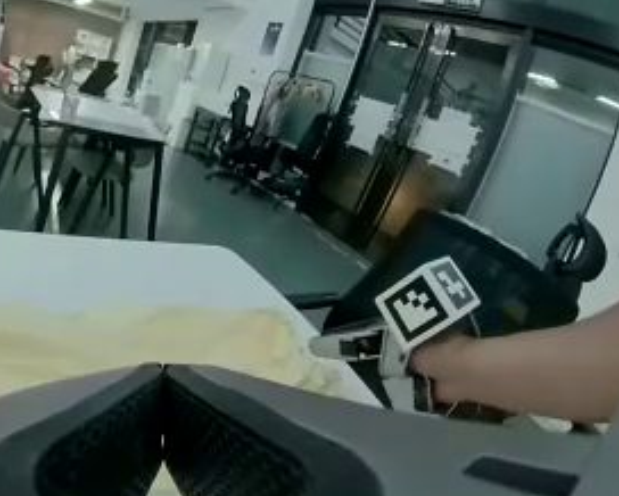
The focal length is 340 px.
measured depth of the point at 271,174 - 445 cm
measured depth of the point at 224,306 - 56 cm
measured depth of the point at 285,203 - 442 cm
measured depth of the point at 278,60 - 416 cm
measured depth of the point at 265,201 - 424 cm
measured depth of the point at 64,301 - 37 cm
